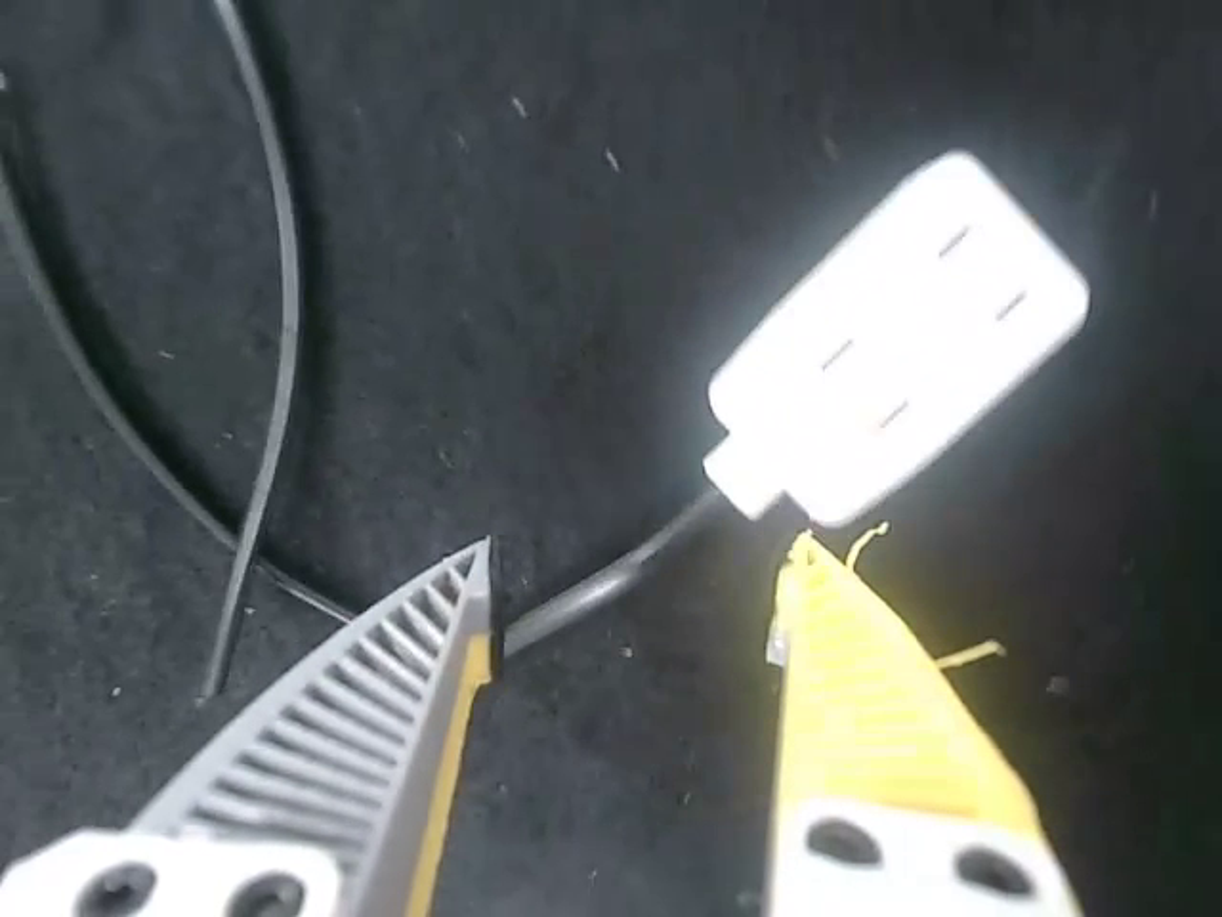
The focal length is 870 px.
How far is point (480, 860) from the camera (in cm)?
16.3
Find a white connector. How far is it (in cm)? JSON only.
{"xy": [944, 300], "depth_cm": 12.5}
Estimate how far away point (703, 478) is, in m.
0.150
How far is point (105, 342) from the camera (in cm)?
15.3
